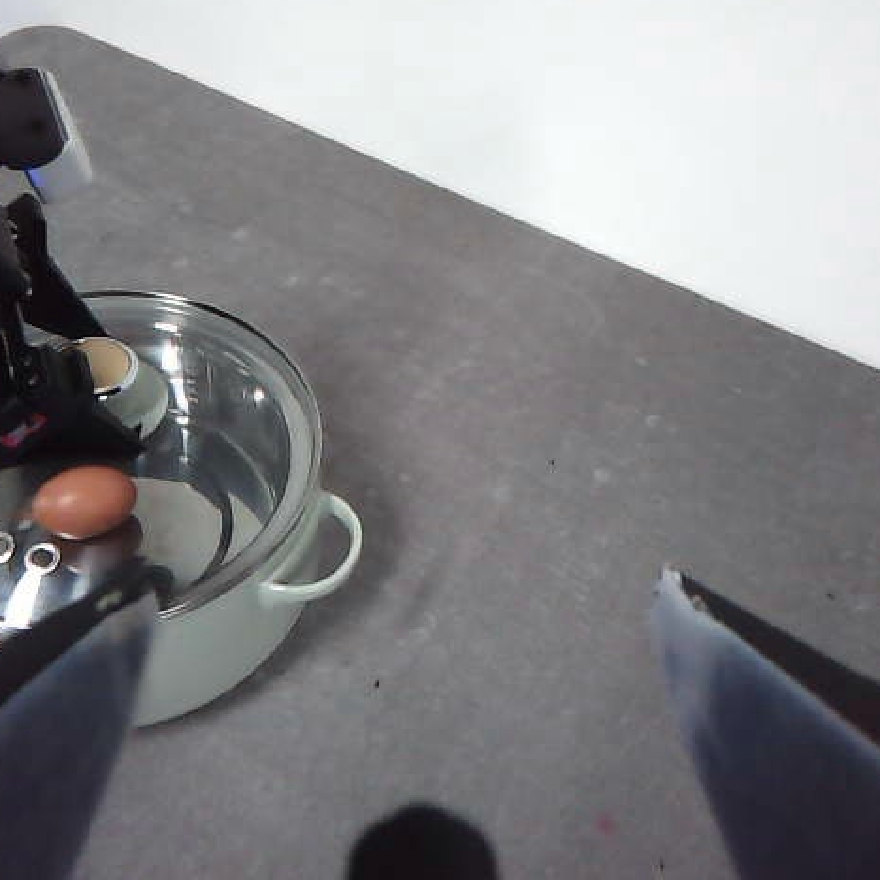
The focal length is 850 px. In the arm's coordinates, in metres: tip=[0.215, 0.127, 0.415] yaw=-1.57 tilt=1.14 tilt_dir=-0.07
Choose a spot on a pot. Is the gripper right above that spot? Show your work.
Pot: pixel (232, 511)
Where the gripper would land: below the picture
Offset right in the picture ≈ -0.055 m
Offset up in the picture ≈ 0.275 m
Picture right, in the arm's axes = (cos(yaw), sin(yaw)) = (cos(-1.57), sin(-1.57)) = (0.001, -1.000)
Picture up, in the arm's axes = (-sin(yaw), cos(yaw)) = (1.000, 0.001)
Move = offset right × picture right + offset up × picture up = -0.055 × (0.001, -1.000) + 0.275 × (1.000, 0.001) = (0.275, 0.055) m
Goal = tip + move = (0.215, 0.127) + (0.275, 0.055) = (0.490, 0.182) m
Distance to move = √(0.275² + 0.055²) = 0.280 m
Lined up (within 0.02 m)? 0.280 ≥ 0.02, so no
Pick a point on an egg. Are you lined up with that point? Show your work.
Egg: pixel (85, 502)
Where the gripper would land: below the picture
Offset right in the picture ≈ -0.129 m
Offset up in the picture ≈ 0.217 m
Picture right, in the arm's axes = (cos(yaw), sin(yaw)) = (cos(-1.57), sin(-1.57)) = (0.001, -1.000)
Picture up, in the arm's axes = (-sin(yaw), cos(yaw)) = (1.000, 0.001)
Move = offset right × picture right + offset up × picture up = -0.129 × (0.001, -1.000) + 0.217 × (1.000, 0.001) = (0.217, 0.129) m
Goal = tip + move = (0.215, 0.127) + (0.217, 0.129) = (0.432, 0.256) m
Distance to move = √(0.217² + 0.129²) = 0.252 m
Lined up (within 0.02 m)? 0.252 ≥ 0.02, so no
